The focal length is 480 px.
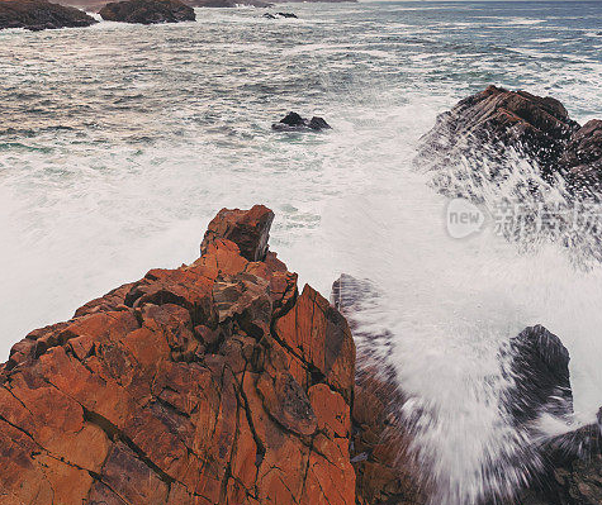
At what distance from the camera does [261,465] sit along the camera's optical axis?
5120mm

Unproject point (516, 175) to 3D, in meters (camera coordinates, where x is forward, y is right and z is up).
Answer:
(16.83, 6.84, 2.61)

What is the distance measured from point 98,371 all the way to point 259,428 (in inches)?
72.8

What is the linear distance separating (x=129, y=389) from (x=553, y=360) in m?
6.77

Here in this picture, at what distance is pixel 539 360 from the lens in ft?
27.9

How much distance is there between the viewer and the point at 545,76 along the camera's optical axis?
36.3m

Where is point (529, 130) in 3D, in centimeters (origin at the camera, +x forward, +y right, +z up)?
(1819, 785, 439)

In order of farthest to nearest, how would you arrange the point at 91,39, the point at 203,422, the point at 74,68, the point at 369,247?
the point at 91,39
the point at 74,68
the point at 369,247
the point at 203,422

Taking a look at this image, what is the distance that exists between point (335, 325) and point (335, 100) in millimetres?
24267

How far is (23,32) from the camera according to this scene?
70.2 m

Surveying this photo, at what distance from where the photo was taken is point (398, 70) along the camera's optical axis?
39.7 meters

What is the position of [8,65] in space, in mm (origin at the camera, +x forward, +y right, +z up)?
(37182, -25740, 16534)

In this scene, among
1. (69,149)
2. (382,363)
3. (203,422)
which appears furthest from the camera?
(69,149)

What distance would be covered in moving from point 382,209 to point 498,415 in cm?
799

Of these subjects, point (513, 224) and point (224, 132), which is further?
point (224, 132)

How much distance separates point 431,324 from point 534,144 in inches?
441

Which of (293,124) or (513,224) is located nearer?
(513,224)

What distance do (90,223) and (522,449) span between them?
35.9 feet

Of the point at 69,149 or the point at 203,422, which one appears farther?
the point at 69,149

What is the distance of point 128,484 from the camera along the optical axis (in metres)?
4.19

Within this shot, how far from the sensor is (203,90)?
30.8 m

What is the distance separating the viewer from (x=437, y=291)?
10851 mm

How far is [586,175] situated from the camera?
1579 centimetres
